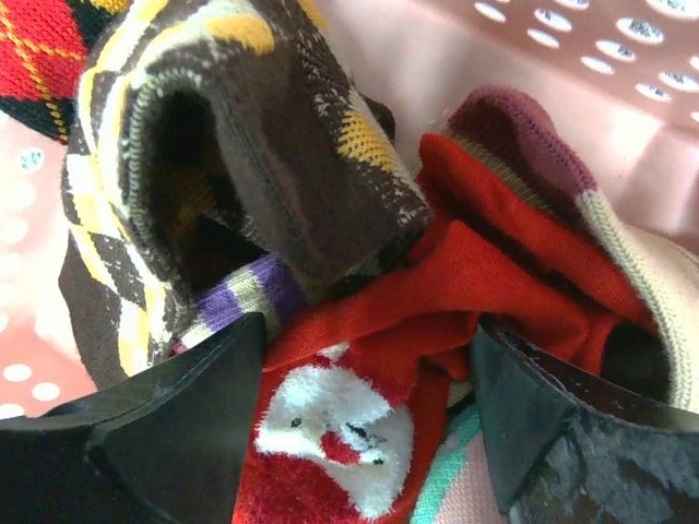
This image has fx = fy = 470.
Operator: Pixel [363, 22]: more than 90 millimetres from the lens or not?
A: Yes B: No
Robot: A
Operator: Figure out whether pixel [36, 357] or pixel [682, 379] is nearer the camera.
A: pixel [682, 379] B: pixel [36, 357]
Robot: A
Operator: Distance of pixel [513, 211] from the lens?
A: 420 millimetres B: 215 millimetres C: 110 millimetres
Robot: C
